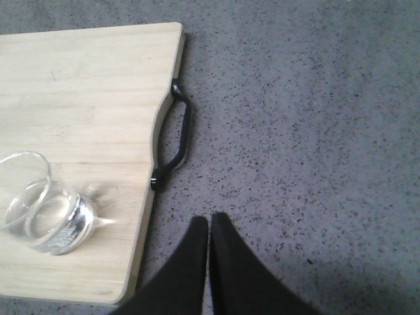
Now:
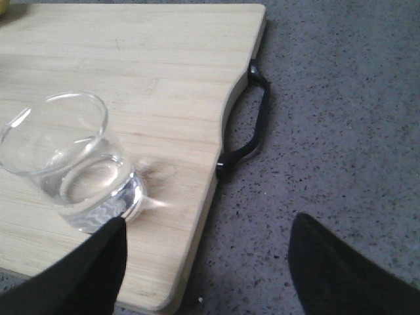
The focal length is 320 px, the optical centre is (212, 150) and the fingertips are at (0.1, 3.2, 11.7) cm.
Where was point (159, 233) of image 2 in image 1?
[110, 245]
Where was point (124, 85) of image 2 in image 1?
[65, 117]
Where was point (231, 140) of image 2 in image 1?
[163, 154]
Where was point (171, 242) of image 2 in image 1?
[120, 250]
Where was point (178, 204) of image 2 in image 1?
[123, 219]
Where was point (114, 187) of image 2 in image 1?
[68, 216]
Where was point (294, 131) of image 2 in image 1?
[213, 139]
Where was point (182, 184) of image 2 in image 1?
[124, 201]
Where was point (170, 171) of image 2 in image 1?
[114, 192]
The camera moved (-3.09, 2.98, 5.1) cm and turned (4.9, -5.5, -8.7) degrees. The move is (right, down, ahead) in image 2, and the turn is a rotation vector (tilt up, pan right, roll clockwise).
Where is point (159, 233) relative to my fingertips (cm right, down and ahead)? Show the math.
Match in image 1: (110, 245)
Lens distortion: small
Without the rotation = (110, 245) rotated by (-4.9, 5.5, 8.7) degrees = (125, 258)
Shift in x = 125 - 159 = -34 px
Pixels from centre = 125 - 212 = -87 px
Depth = (focal length * move right - pixels from centre * move ahead) / shift = (320 * (-3.09) - (-87) * 5.1) / (-34) = (-988.8 - (-443.7)) / (-34) = -545.1 / (-34) = 16.0 cm
Right of the camera = (x - centre x) * depth / focal length = (159 - 212) * 16.0 / 320 = -2.6 cm
Down from the camera = (y - centre y) * depth / focal length = (233 - 150) * 16.0 / 320 = 4.2 cm
From the fingertips = (right, down, depth) - fingertips = (-2.6, 4.2, 16.0) - (0.1, 3.2, 11.7) = (-2.7, 1.0, 4.3) cm
Would closing now pinch that exact spot? no
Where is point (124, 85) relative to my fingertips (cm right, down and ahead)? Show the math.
Match in image 1: (65, 117)
Lens distortion: small
Without the rotation = (65, 117) rotated by (-4.9, 5.5, 8.7) degrees = (106, 127)
Shift in y = 127 - 85 = 42 px
Pixels from centre = 127 - 150 = -23 px
Depth = (focal length * move down - pixels from centre * move ahead) / shift = (320 * 2.98 - (-23) * 5.1) / 42 = (953.6 - (-117.3)) / 42 = 1070.9 / 42 = 25.5 cm
Right of the camera = (x - centre x) * depth / focal length = (124 - 212) * 25.5 / 320 = -7.0 cm
Down from the camera = (y - centre y) * depth / focal length = (85 - 150) * 25.5 / 320 = -5.2 cm
From the fingertips = (right, down, depth) - fingertips = (-7.0, -5.2, 25.5) - (0.1, 3.2, 11.7) = (-7.1, -8.4, 13.8) cm
Would closing now pinch that exact spot? no
